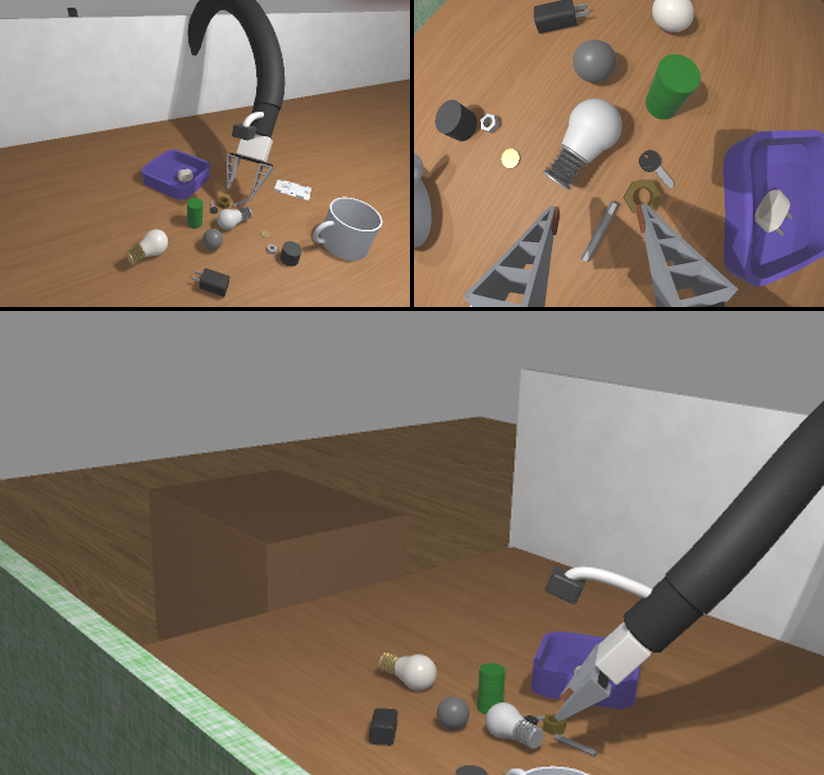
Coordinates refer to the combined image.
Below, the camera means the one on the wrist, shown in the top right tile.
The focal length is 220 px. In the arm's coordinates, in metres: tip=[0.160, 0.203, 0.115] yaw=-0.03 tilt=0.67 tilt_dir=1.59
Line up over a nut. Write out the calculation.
Nut: pixel (644, 184)
Where the gripper would land if lowered vertically: (600, 206)
Gap right in the picture ~ 0.036 m
Gap up in the picture ~ 0.017 m
Picture right, in the arm's axes = (cos(yaw), sin(yaw)) = (cos(-0.03), sin(-0.03)) = (1.000, -0.030)
Picture up, in the arm's axes = (-sin(yaw), cos(yaw)) = (0.030, 1.000)
Move = gap right * picture right + gap up * picture up = 0.036 * (1.000, -0.030) + 0.017 * (0.030, 1.000) = (0.037, 0.016) m
Target = tip + move = (0.160, 0.203) + (0.037, 0.016) = (0.197, 0.219) m
Length of the move = sqrt(0.037**2 + 0.016**2) = 0.040 m
Lined up before the move (within 0.02 m)? 0.040 >= 0.02, so no
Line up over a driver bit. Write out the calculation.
Driver bit: pixel (599, 232)
Where the gripper would land if lowered vertically: (600, 206)
Gap right in the picture ~ 0.000 m
Gap up in the picture ~ -0.021 m
Picture right, in the arm's axes = (cos(yaw), sin(yaw)) = (cos(-0.03), sin(-0.03)) = (1.000, -0.030)
Picture up, in the arm's axes = (-sin(yaw), cos(yaw)) = (0.030, 1.000)
Move = gap right * picture right + gap up * picture up = 0.000 * (1.000, -0.030) + (-0.021) * (0.030, 1.000) = (-0.001, -0.021) m
Target = tip + move = (0.160, 0.203) + (-0.001, -0.021) = (0.159, 0.182) m
Length of the move = sqrt((-0.001)**2 + (-0.021)**2) = 0.021 m
Lined up before the move (within 0.02 m)? 0.021 >= 0.02, so no
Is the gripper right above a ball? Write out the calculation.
Ball: pixel (594, 61)
Where the gripper would land if lowered vertically: (600, 206)
Gap right in the picture ~ 0.000 m
Gap up in the picture ~ 0.114 m
Picture right, in the arm's axes = (cos(yaw), sin(yaw)) = (cos(-0.03), sin(-0.03)) = (1.000, -0.030)
Picture up, in the arm's axes = (-sin(yaw), cos(yaw)) = (0.030, 1.000)
Move = gap right * picture right + gap up * picture up = 0.000 * (1.000, -0.030) + 0.114 * (0.030, 1.000) = (0.003, 0.114) m
Target = tip + move = (0.160, 0.203) + (0.003, 0.114) = (0.163, 0.317) m
Length of the move = sqrt(0.003**2 + 0.114**2) = 0.114 m
Lined up (within 0.02 m)? 0.114 >= 0.02, so no
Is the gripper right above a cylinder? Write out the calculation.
Cylinder: pixel (671, 86)
Where the gripper would land if lowered vertically: (600, 206)
Gap right in the picture ~ 0.053 m
Gap up in the picture ~ 0.079 m
Picture right, in the arm's axes = (cos(yaw), sin(yaw)) = (cos(-0.03), sin(-0.03)) = (1.000, -0.030)
Picture up, in the arm's axes = (-sin(yaw), cos(yaw)) = (0.030, 1.000)
Move = gap right * picture right + gap up * picture up = 0.053 * (1.000, -0.030) + 0.079 * (0.030, 1.000) = (0.055, 0.077) m
Target = tip + move = (0.160, 0.203) + (0.055, 0.077) = (0.215, 0.280) m
Length of the move = sqrt(0.055**2 + 0.077**2) = 0.095 m
Lined up (within 0.02 m)? 0.095 >= 0.02, so no
